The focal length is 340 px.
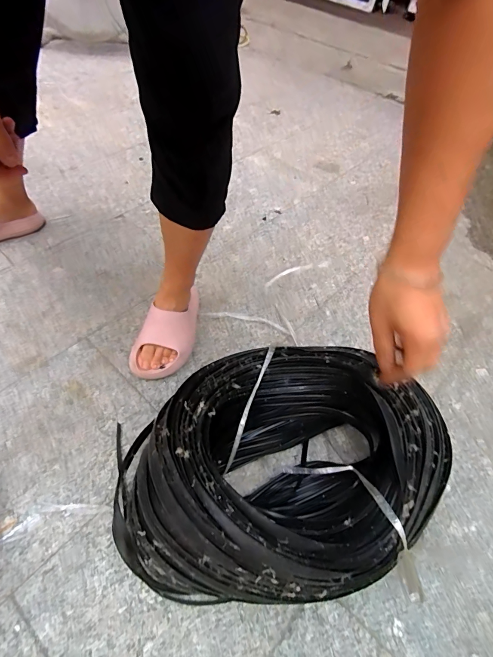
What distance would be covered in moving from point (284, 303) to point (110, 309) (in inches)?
15.49

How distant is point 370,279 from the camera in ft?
2.844

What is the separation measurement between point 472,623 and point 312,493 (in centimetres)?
28.0

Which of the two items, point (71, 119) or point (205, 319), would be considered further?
point (71, 119)

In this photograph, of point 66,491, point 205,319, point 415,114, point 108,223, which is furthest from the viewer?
point 108,223

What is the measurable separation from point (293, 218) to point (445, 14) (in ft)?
2.550

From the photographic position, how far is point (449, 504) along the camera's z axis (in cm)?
57.3

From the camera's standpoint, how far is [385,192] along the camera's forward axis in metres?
1.124

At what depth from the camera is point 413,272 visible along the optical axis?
0.318 meters

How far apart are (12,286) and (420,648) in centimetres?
98.1

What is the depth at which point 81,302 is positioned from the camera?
2.504 feet

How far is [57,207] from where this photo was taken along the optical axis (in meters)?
0.957

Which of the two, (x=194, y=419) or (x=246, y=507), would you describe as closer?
(x=246, y=507)

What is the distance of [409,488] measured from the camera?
438 mm

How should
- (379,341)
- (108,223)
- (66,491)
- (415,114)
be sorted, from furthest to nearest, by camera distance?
(108,223) > (66,491) > (379,341) > (415,114)

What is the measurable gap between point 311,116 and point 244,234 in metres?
0.913

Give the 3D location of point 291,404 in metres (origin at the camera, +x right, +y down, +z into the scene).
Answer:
(0.075, 0.127, 0.572)

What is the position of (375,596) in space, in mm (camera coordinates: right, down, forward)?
(186, 385, 491)

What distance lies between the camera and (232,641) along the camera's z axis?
451 millimetres

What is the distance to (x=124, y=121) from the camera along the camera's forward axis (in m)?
1.273

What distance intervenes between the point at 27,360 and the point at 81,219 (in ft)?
1.500

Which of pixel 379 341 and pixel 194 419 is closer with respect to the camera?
pixel 379 341

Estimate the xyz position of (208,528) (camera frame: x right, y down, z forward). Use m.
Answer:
(-0.043, 0.226, 0.386)
